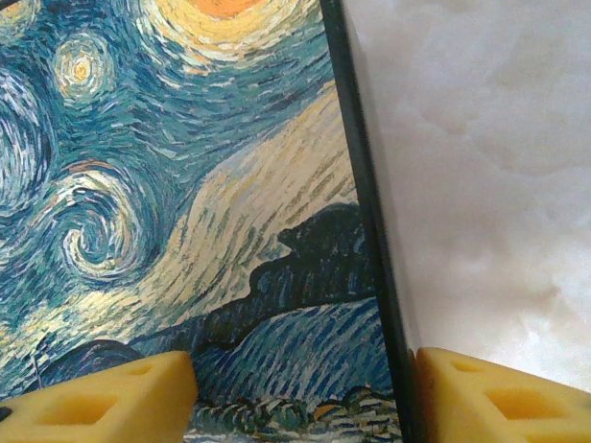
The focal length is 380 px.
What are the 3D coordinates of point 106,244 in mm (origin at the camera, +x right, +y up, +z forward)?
(-52, -6, 104)

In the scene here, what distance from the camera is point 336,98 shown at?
86 millimetres

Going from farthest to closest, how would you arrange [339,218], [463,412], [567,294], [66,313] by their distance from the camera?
[567,294]
[66,313]
[339,218]
[463,412]

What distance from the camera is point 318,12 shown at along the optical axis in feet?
0.286

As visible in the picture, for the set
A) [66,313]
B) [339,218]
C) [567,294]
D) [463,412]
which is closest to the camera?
[463,412]

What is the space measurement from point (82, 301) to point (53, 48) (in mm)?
73

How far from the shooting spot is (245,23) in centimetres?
9.3

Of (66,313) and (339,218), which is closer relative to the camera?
(339,218)

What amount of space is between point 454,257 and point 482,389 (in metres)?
0.089

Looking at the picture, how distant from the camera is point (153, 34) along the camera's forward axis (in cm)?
10.0

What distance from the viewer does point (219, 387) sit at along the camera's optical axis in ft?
0.304

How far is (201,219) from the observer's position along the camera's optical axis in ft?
0.313

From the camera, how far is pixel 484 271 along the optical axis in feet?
0.488

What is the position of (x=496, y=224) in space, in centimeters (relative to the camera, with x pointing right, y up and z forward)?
(7.9, -0.1, 14.7)

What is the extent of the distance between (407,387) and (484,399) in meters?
0.018

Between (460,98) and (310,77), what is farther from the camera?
(460,98)

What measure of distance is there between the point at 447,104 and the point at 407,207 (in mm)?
45

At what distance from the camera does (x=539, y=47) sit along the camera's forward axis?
0.143 metres

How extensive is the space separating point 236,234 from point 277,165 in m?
0.020

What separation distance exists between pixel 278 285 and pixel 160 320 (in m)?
0.034

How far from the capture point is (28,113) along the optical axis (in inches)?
4.36

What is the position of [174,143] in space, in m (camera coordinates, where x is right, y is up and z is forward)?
(-0.031, 0.020, 0.098)
